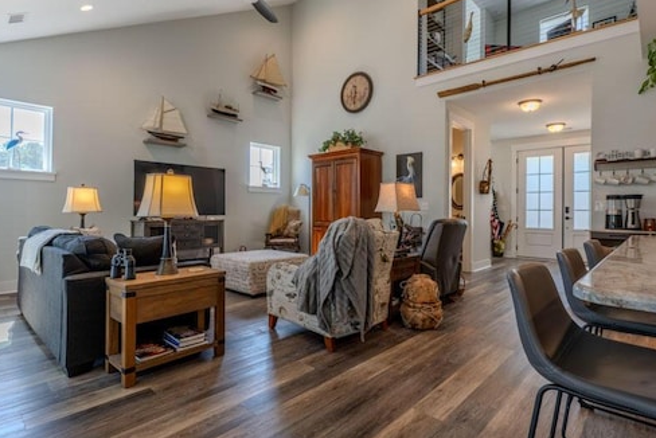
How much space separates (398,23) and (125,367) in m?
5.73

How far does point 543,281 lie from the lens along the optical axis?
1.27m

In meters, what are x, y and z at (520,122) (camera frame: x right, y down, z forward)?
(3.43, -1.70, 6.38)

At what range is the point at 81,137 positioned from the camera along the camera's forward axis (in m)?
5.12

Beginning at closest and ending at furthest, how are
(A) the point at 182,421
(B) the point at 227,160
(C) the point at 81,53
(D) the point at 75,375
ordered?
1. (A) the point at 182,421
2. (D) the point at 75,375
3. (C) the point at 81,53
4. (B) the point at 227,160

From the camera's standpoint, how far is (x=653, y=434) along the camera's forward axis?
5.43 feet

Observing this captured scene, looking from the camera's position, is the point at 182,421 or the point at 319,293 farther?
the point at 319,293

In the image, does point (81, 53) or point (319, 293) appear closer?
point (319, 293)

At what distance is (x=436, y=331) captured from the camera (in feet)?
10.4

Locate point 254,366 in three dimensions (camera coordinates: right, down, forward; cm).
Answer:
(-48, 98, 248)

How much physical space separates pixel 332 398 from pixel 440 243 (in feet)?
7.41

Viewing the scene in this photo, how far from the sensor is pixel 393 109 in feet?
19.1

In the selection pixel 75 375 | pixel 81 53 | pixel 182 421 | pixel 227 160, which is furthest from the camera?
pixel 227 160

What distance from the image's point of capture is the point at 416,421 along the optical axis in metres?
1.82

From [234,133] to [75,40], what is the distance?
2449 millimetres

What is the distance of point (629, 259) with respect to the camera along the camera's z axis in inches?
45.6

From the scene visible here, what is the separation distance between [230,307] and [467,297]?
2.70 meters

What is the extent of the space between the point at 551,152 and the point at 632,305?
763 centimetres

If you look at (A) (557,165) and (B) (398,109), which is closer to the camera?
(B) (398,109)

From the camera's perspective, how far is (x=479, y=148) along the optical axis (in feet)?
20.3

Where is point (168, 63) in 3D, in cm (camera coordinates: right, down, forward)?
(-246, -242, 591)

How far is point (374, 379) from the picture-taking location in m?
2.28

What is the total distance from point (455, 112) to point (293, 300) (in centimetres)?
399
